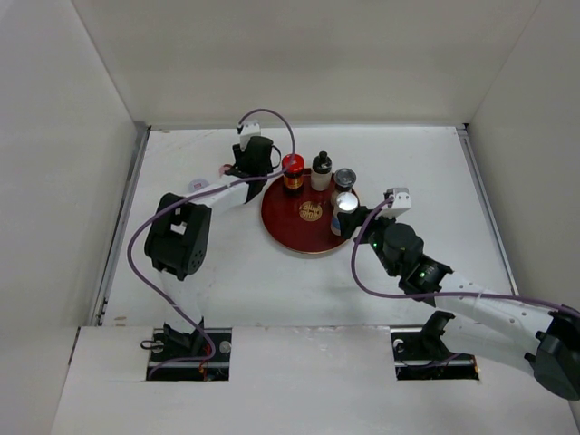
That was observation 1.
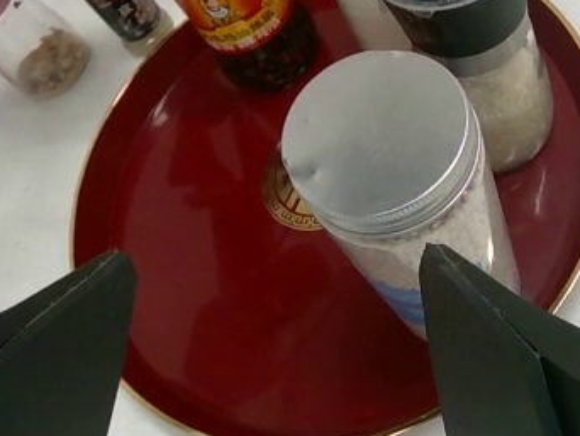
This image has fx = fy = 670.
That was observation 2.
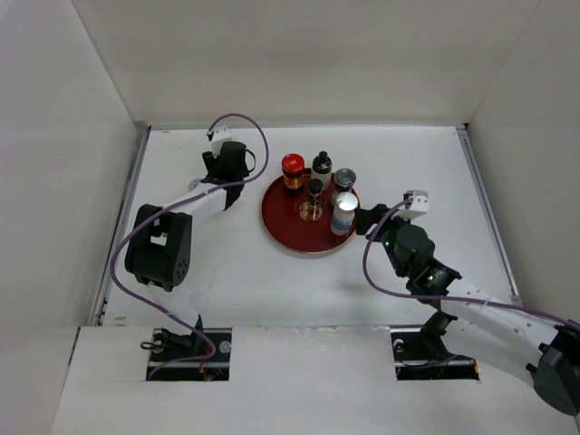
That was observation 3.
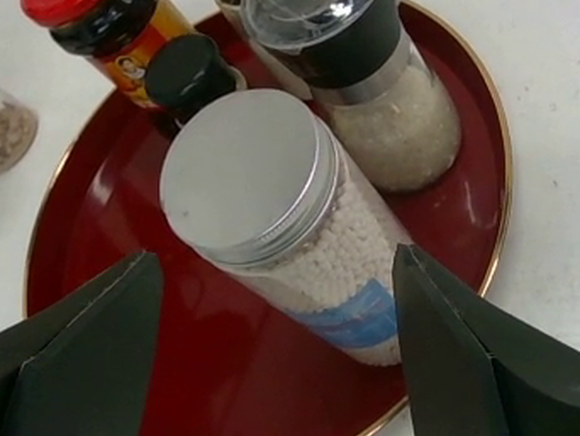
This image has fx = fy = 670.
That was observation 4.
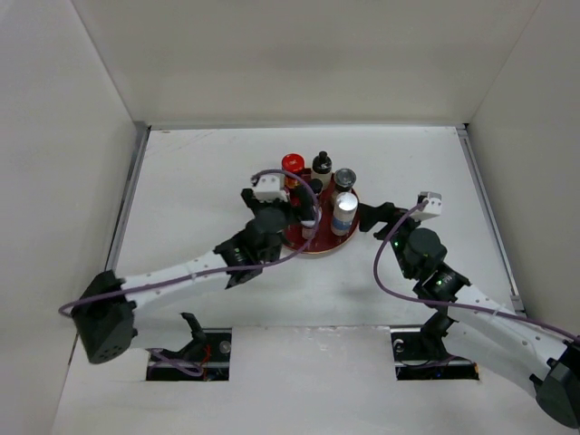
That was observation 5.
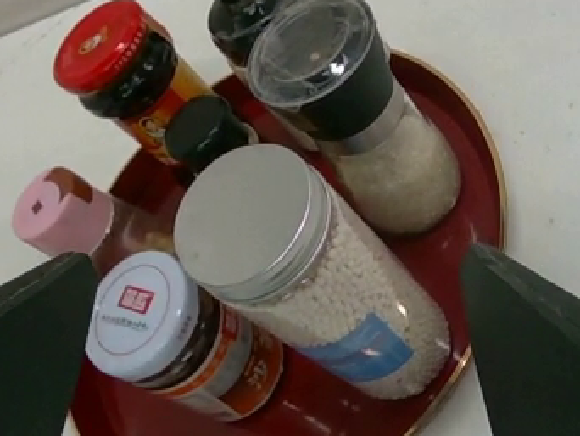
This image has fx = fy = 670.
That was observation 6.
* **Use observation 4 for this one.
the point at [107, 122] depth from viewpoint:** 46.4 cm
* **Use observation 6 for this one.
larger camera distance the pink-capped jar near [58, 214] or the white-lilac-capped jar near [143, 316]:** the pink-capped jar
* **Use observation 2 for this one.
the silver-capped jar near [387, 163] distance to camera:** 18.8 cm
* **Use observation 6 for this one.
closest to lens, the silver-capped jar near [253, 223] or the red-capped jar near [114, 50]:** the silver-capped jar
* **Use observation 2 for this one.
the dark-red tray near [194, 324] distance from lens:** 36.6 cm
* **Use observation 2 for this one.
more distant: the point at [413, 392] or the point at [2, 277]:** the point at [2, 277]
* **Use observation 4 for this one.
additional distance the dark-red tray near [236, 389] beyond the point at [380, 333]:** 7.2 cm
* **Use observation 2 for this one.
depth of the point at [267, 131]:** 40.4 cm
